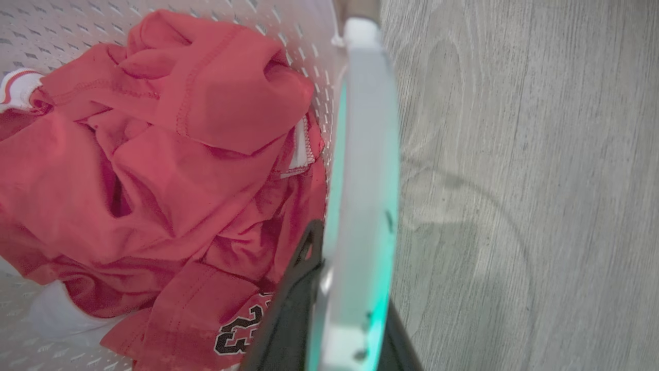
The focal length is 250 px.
At what distance from the camera does the clothes located at (154, 155) appear in inches? approximately 5.4 inches
What's the depth of the spot at pixel (564, 68) in this frame in inches? approximately 8.2 inches
The spot at pixel (237, 69) — depth in inches? approximately 4.7 inches
Report the depth value at the spot at pixel (586, 154). Answer in inches. approximately 8.2 inches
